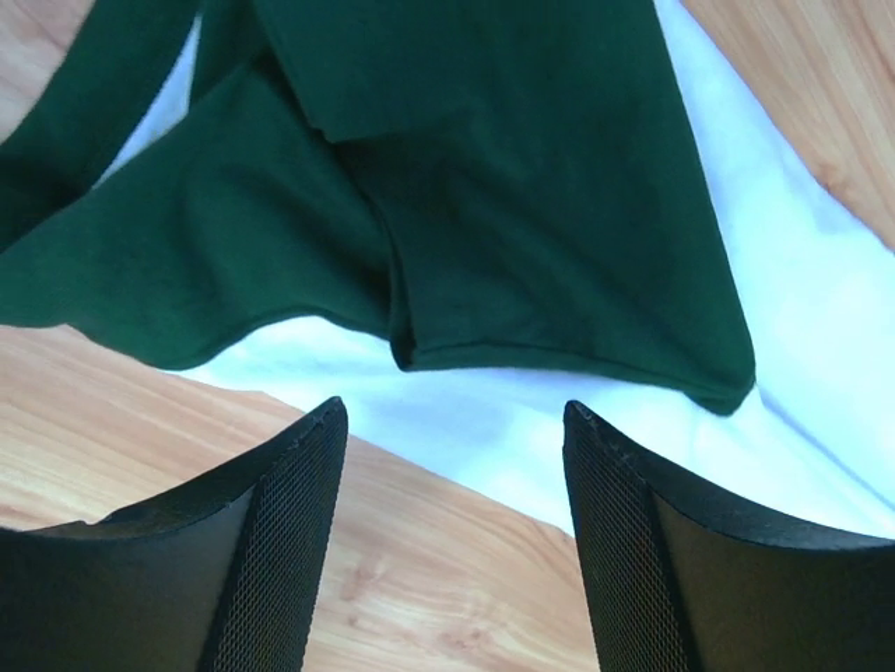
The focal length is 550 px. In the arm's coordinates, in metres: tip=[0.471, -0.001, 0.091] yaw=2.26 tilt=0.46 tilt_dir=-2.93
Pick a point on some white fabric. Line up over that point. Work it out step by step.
White fabric: pixel (806, 448)
Going straight down, the gripper lands at: (432, 361)
Error right in the picture ~ 0.213 m
Error up in the picture ~ -0.097 m
Picture right, in the arm's axes = (cos(yaw), sin(yaw)) = (cos(2.26), sin(2.26)) = (-0.636, 0.772)
Picture up, in the arm's axes = (-sin(yaw), cos(yaw)) = (-0.772, -0.636)
Move = error right * picture right + error up * picture up = 0.213 * (-0.636, 0.772) + (-0.097) * (-0.772, -0.636) = (-0.061, 0.226) m
New position = tip + move = (0.471, -0.001) + (-0.061, 0.226) = (0.410, 0.225) m
Distance to move = sqrt((-0.061)**2 + 0.226**2) = 0.234 m
Already lined up (within 0.02 m)? 0.234 >= 0.02, so no
